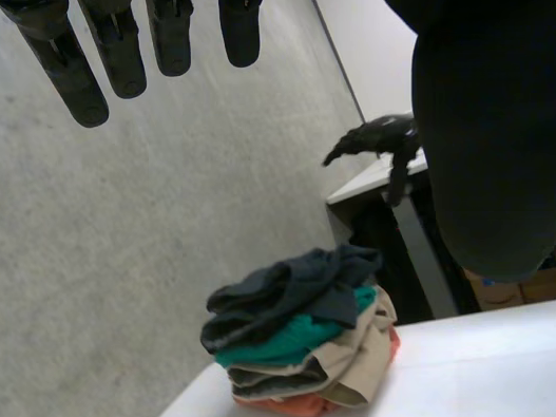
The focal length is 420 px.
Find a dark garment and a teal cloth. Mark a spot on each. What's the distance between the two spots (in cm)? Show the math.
Dark garment: at (311, 284), depth ~ 51.7 cm
Teal cloth: at (303, 335), depth ~ 52.0 cm
Offset across the image ~ 6.5 cm
Depth offset = 52.0 - 51.7 = 0.3 cm
Straight-line distance = sqrt(offset across the image**2 + depth offset**2) = sqrt(6.5**2 + 0.3**2) = 6.5 cm
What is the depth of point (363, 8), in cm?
234.4
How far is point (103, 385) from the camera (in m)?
0.719
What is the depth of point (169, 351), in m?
0.857
